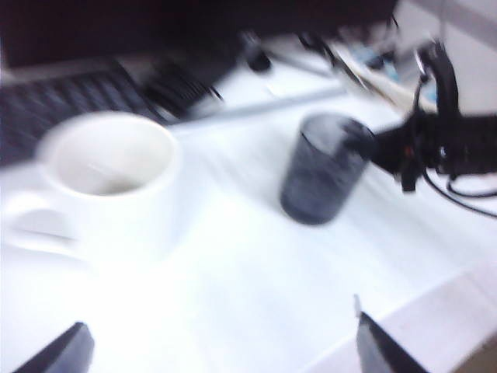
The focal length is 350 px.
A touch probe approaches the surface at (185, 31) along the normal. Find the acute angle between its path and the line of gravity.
87 degrees
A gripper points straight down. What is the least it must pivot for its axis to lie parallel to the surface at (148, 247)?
4 degrees
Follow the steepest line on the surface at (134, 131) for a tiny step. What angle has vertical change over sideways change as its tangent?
82 degrees
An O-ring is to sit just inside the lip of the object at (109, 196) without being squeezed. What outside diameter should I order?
78 mm
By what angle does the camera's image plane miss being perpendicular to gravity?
43 degrees
